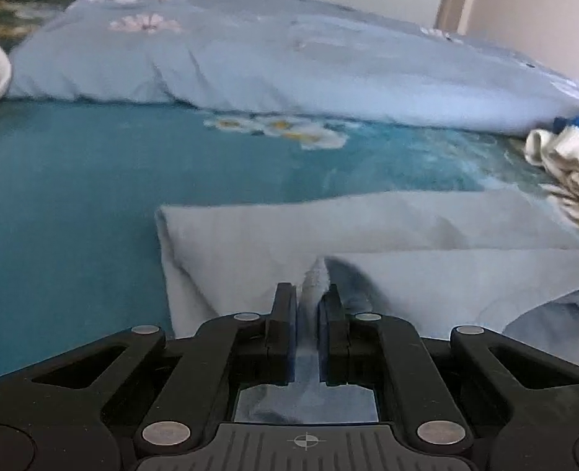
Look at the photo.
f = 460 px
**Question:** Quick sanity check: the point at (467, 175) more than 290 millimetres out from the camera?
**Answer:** Yes.

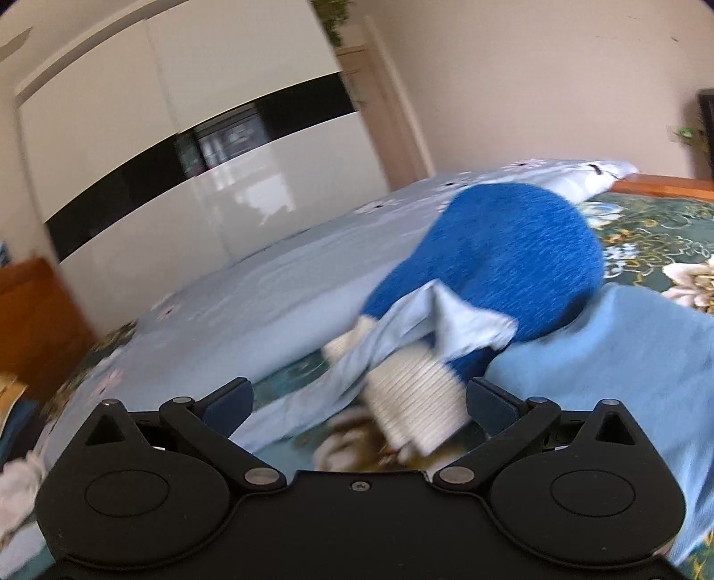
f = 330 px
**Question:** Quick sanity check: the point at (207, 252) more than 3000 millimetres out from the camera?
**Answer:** No.

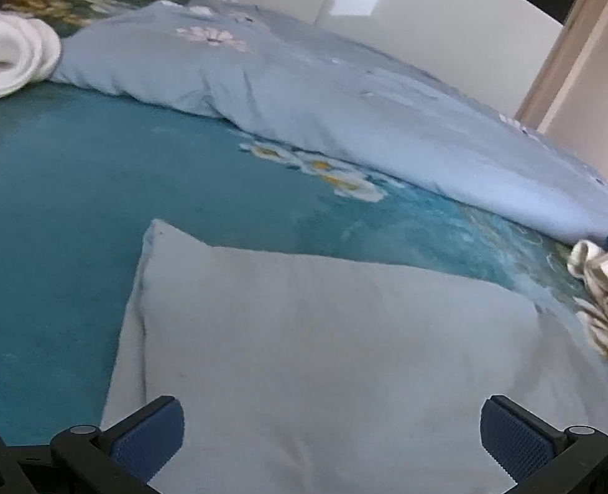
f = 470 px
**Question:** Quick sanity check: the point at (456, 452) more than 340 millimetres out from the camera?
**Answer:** No.

